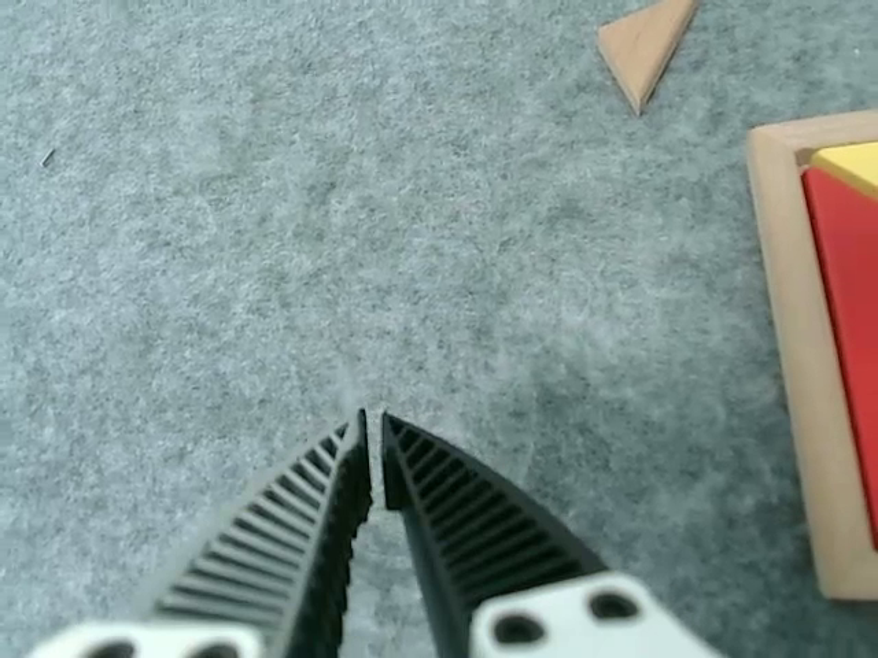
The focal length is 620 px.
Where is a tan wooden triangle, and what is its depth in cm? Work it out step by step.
Position in the image: (649, 41)
Opposite edges: (606, 24), (670, 59)
Size in pixels = √((670 - 606)² + (59 - 24)²) = 73 px
True size ≈ 2.5 cm
Distance from the camera = focal length × true size / size in pixels = 620 × 2.5 / 73 = 21.2 cm
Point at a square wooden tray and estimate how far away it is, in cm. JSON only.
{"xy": [789, 342], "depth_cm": 16.0}
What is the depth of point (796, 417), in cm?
15.5
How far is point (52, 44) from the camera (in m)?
0.320
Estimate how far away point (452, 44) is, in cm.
23.3
